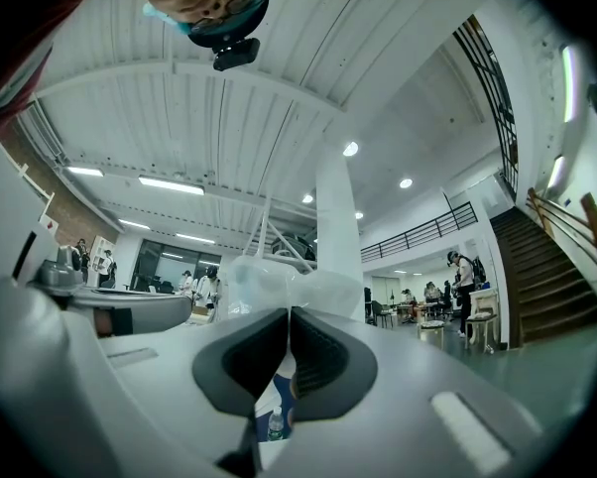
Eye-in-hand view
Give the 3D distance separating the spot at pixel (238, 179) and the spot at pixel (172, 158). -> 1192 mm
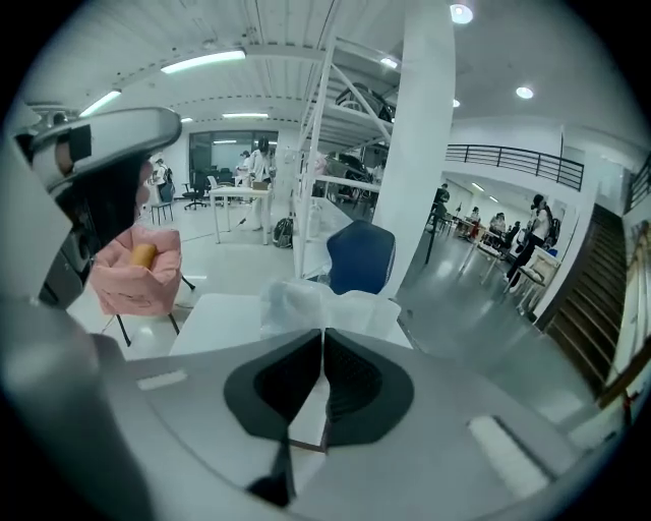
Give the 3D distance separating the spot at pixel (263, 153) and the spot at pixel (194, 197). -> 3213 mm
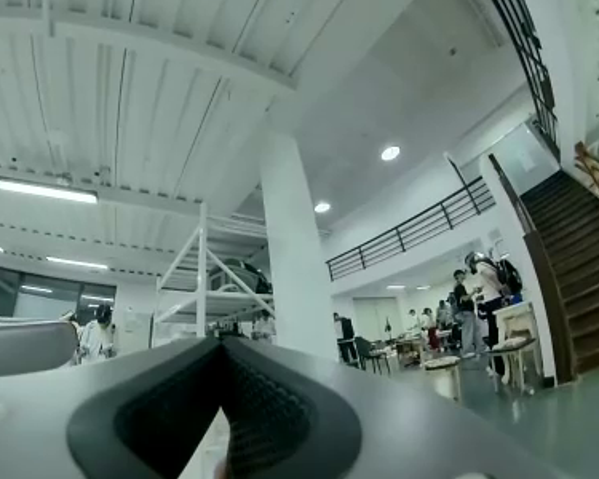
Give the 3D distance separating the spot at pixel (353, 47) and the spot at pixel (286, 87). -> 522 mm
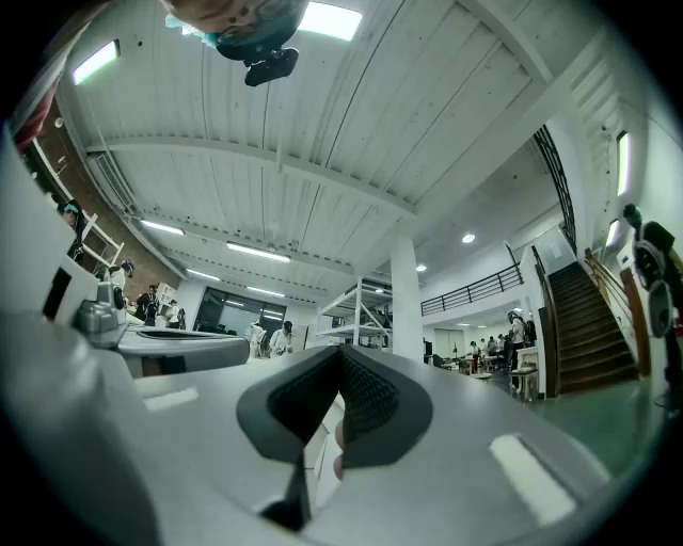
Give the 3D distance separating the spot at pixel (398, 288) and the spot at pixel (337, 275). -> 2398 mm
